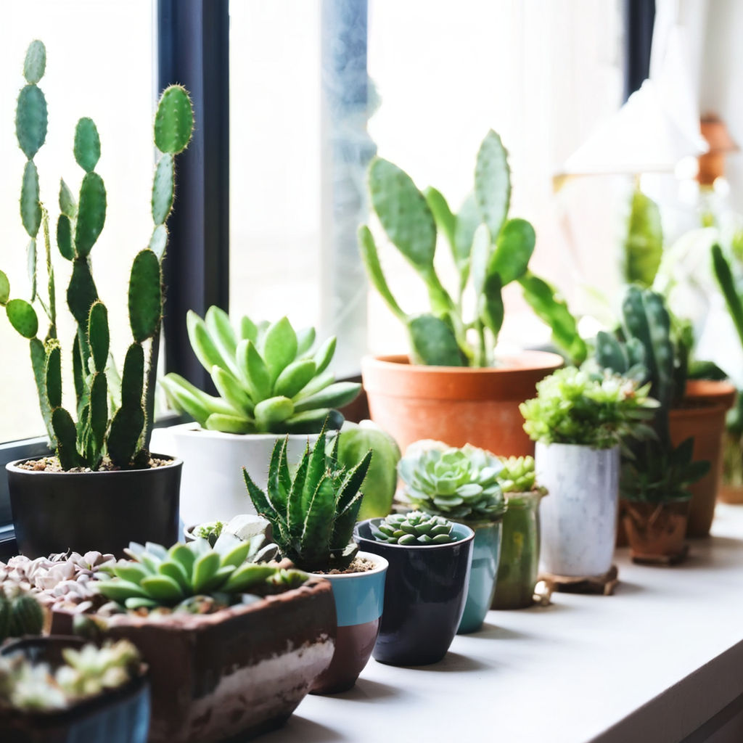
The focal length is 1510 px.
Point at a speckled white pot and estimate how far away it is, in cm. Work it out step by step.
Pixel: (577, 507)
Edge pixels: (576, 445), (579, 576)
Apparent size = √((579 - 576)² + (576 - 445)²) = 131 px
True size ≈ 12.0 cm
Distance from the camera = focal length × true size / apparent size = 1510 × 12.0 / 131 = 138.3 cm
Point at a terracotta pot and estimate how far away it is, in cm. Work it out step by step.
Pixel: (456, 400)
Edge pixels: (368, 398), (532, 397)
Apparent size = √((532 - 368)² + (398 - 397)²) = 164 px
True size ≈ 15.9 cm
Distance from the camera = focal length × true size / apparent size = 1510 × 15.9 / 164 = 146.4 cm
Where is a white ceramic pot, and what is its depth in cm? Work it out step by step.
Pixel: (224, 469)
Edge pixels: (181, 488), (316, 434)
Apparent size = √((316 - 181)² + (488 - 434)²) = 145 px
True size ≈ 12.1 cm
Distance from the camera = focal length × true size / apparent size = 1510 × 12.1 / 145 = 126.0 cm
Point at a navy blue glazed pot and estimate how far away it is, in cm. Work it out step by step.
Pixel: (421, 596)
Edge pixels: (411, 664), (427, 546)
Apparent size = √((427 - 411)² + (664 - 546)²) = 119 px
True size ≈ 9.2 cm
Distance from the camera = focal length × true size / apparent size = 1510 × 9.2 / 119 = 116.7 cm
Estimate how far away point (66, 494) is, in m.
1.125
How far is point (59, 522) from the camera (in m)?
1.128
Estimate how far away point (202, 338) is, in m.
1.282
